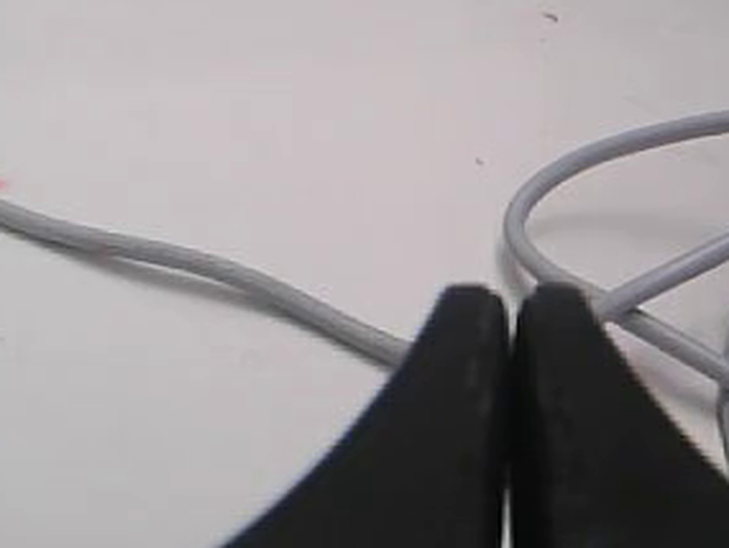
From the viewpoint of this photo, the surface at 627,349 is 0.361 m away.
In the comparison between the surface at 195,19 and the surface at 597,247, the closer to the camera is the surface at 597,247.
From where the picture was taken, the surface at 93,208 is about 0.429 m away.
